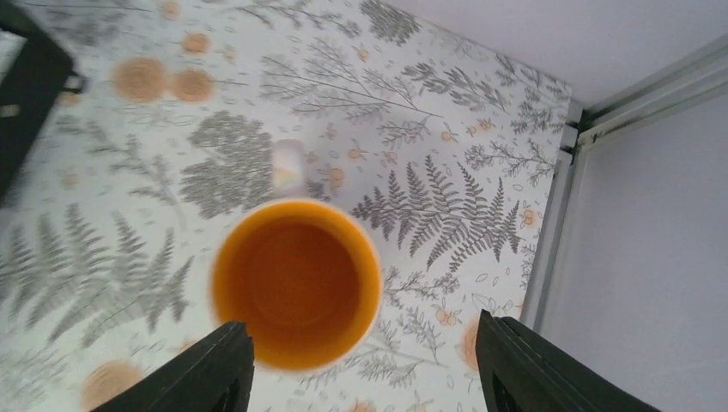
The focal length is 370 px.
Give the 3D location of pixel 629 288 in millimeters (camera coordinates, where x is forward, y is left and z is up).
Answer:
(298, -216, -65)

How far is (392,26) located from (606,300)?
1.026 feet

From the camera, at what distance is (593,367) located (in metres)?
0.30

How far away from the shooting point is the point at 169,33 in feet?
1.01

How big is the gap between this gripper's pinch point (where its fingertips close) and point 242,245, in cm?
11.8

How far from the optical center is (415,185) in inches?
12.87

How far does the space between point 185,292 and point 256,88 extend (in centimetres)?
17.6

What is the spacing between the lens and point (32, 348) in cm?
25.8

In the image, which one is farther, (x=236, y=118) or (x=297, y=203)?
(x=236, y=118)

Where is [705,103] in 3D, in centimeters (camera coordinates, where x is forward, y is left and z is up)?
(28.9, -26.9, 8.4)

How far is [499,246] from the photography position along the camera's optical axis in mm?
332

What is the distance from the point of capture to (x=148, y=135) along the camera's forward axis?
29.4 centimetres

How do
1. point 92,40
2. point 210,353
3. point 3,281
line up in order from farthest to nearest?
1. point 92,40
2. point 3,281
3. point 210,353

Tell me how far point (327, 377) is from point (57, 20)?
0.36 m

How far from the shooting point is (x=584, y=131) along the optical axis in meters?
0.39

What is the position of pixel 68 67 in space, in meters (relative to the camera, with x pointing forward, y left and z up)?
(0.264, 0.215, 0.103)

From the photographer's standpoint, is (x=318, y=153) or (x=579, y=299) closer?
(x=318, y=153)

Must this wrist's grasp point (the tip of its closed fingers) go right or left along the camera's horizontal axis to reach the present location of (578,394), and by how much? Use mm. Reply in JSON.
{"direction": "right", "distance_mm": 31}

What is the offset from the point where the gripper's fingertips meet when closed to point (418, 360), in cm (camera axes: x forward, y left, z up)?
(20.9, -4.2, -9.1)

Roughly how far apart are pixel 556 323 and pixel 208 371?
0.35m

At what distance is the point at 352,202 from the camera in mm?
314

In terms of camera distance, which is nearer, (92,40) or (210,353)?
(210,353)

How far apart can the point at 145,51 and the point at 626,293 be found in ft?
1.46

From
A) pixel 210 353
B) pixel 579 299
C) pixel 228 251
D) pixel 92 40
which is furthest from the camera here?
pixel 579 299

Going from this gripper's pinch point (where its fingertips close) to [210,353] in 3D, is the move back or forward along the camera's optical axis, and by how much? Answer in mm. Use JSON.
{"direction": "back", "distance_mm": 21}

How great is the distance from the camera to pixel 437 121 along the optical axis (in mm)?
341

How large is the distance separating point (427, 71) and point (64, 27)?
30.7cm
